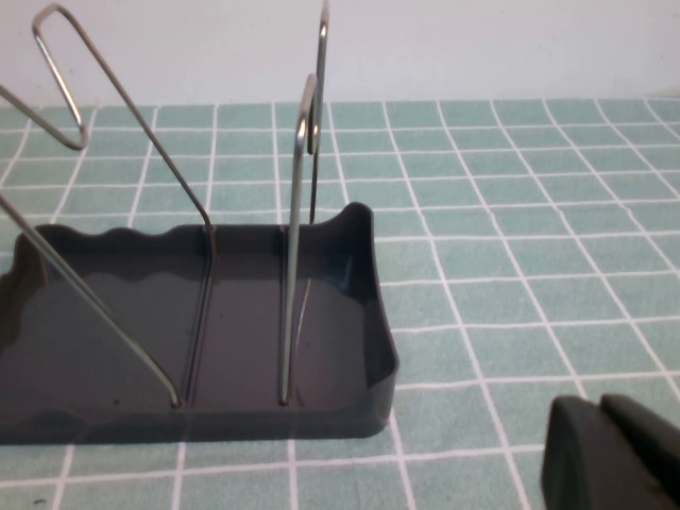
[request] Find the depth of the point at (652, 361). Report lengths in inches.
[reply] 16.3 inches
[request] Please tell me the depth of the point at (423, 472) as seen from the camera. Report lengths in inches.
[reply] 13.3 inches
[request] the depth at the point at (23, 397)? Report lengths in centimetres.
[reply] 35.6 centimetres
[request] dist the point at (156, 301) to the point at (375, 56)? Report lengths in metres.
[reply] 0.355 metres
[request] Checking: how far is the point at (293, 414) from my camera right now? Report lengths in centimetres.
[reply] 33.5 centimetres
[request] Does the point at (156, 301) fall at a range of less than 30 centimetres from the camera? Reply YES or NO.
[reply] NO
